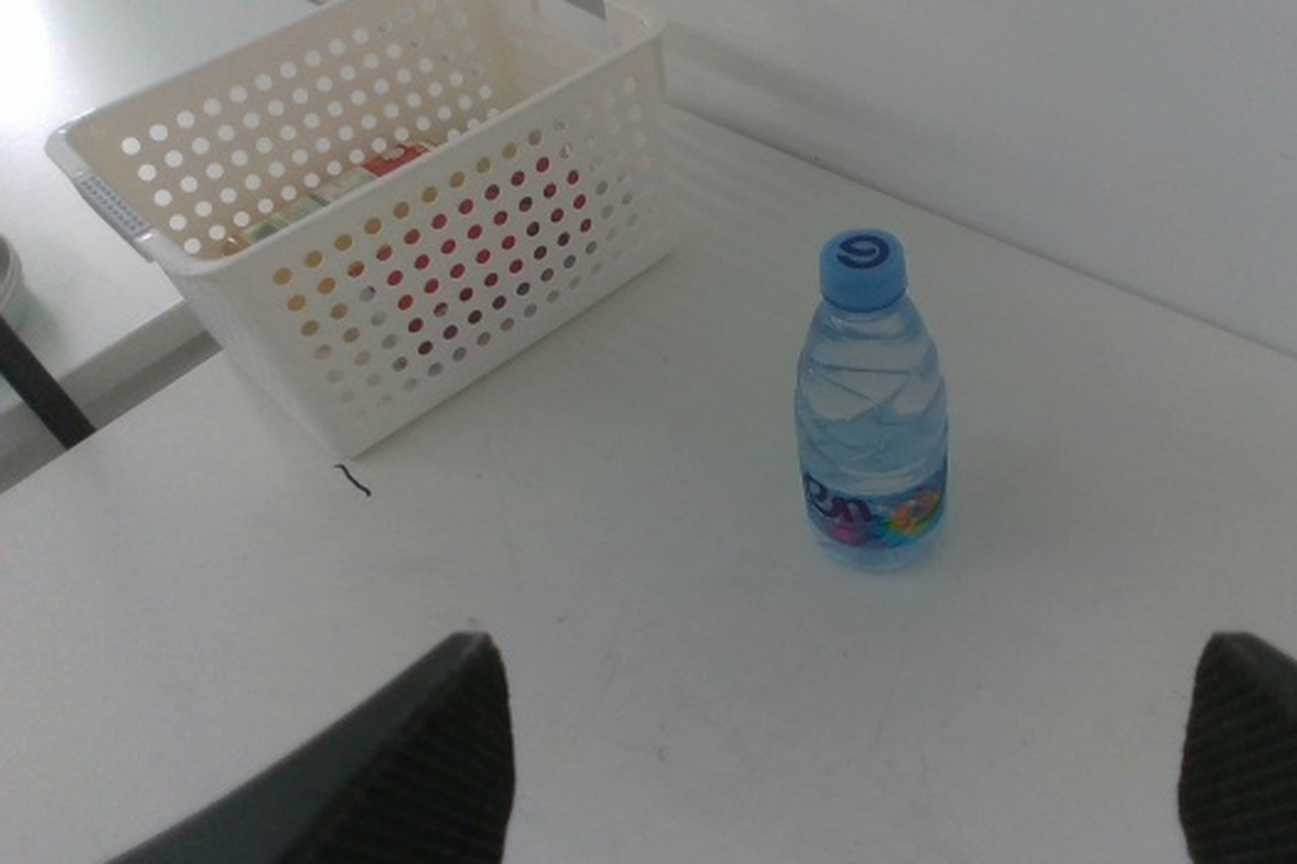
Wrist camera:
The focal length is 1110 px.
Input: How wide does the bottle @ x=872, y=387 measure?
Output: ~5.9 cm
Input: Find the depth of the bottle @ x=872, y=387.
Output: ~42.0 cm
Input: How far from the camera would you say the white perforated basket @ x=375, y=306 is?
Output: ~52.1 cm
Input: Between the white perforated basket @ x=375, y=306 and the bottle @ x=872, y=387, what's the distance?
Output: ~24.9 cm
